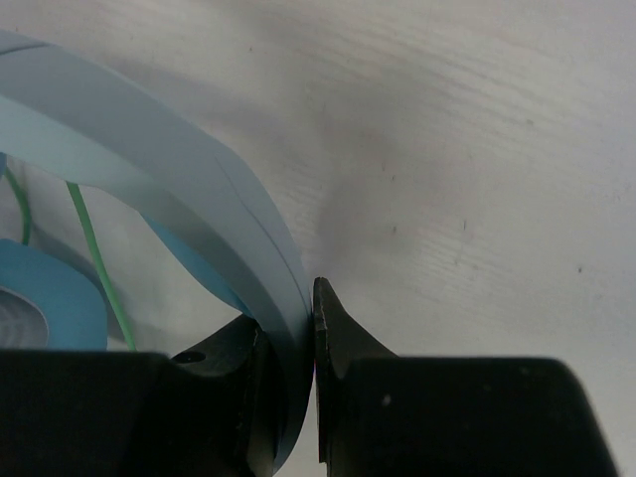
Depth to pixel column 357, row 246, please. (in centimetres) 18.3 cm
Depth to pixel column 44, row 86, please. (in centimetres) 6.5 cm
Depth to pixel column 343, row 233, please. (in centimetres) 18.1 cm
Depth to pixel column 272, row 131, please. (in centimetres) 17.0 cm
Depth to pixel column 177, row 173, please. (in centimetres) 7.3 cm
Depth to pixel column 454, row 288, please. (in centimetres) 18.1 cm
